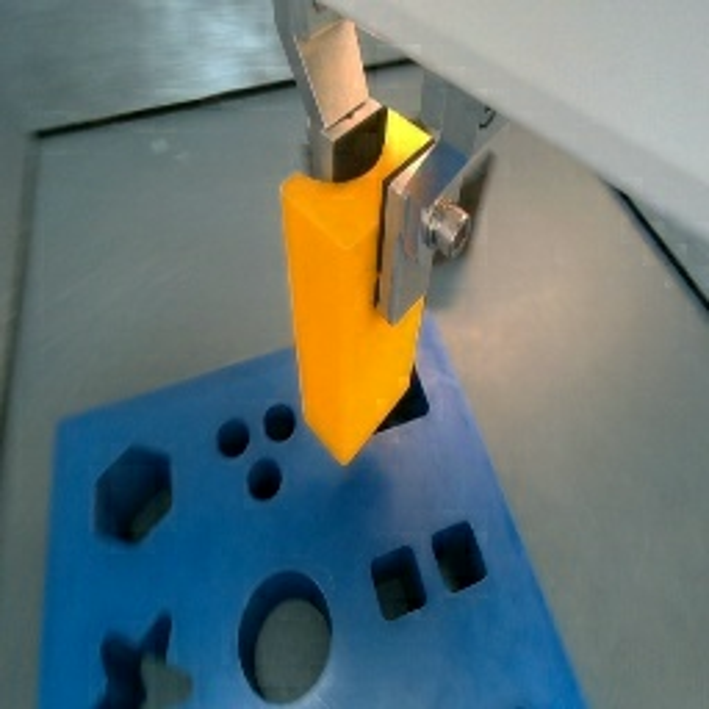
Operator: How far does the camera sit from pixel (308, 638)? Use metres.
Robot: 0.239
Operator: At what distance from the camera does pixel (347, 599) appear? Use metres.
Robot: 0.206
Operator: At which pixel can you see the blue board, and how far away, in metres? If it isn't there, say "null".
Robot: (510, 624), 0.202 m
